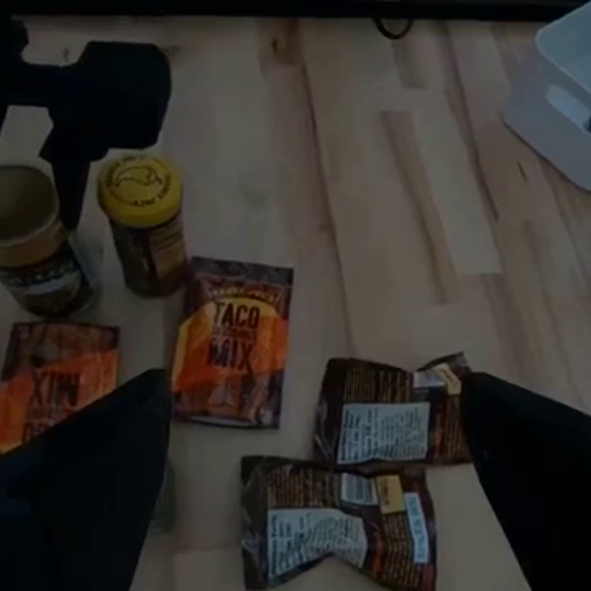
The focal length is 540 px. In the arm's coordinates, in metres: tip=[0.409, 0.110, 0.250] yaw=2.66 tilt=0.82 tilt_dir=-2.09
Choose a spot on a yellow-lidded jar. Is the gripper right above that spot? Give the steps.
Yellow-lidded jar: pixel (140, 179)
Going straight down, the gripper lands at: (273, 505)
Error right in the image ≈ -0.082 m
Error up in the image ≈ 0.169 m
Image right, in the arm's axes = (cos(yaw), sin(yaw)) = (cos(2.66), sin(2.66)) = (-0.886, 0.463)
Image up, in the arm's axes = (-sin(yaw), cos(yaw)) = (-0.463, -0.886)
Move = error right · image right + error up · image up = -0.082 · (-0.886, 0.463) + 0.169 · (-0.463, -0.886) = (-0.006, -0.188) m
Target = tip + move = (0.409, 0.110) + (-0.006, -0.188) = (0.403, -0.078) m
Distance to move = √((-0.006)² + (-0.188)²) = 0.188 m
Lined up (within 0.02 m)? 0.188 ≥ 0.02, so no
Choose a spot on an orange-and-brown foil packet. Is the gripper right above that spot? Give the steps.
Orange-and-brown foil packet: pixel (230, 352)
Going straight down, the gripper lands at: (273, 505)
Error right in the image ≈ -0.030 m
Error up in the image ≈ 0.100 m
Image right, in the arm's axes = (cos(yaw), sin(yaw)) = (cos(2.66), sin(2.66)) = (-0.886, 0.463)
Image up, in the arm's axes = (-sin(yaw), cos(yaw)) = (-0.463, -0.886)
Move = error right · image right + error up · image up = -0.030 · (-0.886, 0.463) + 0.100 · (-0.463, -0.886) = (-0.020, -0.102) m
Target = tip + move = (0.409, 0.110) + (-0.020, -0.102) = (0.389, 0.008) m
Distance to move = √((-0.020)² + (-0.102)²) = 0.104 m
Lined up (within 0.02 m)? 0.104 ≥ 0.02, so no
